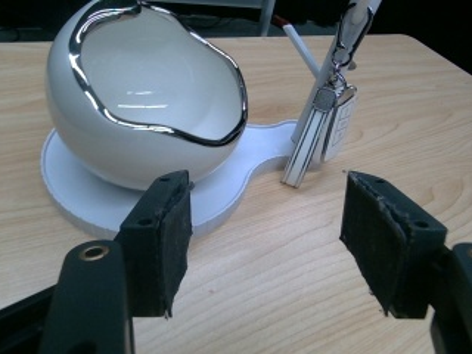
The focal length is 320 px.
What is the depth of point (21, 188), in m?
0.237
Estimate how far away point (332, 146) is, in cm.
28.3
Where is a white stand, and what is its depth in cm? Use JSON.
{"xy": [95, 202], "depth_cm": 22.6}
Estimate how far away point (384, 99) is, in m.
0.440
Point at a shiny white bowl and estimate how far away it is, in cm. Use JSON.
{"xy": [146, 89], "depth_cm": 26.2}
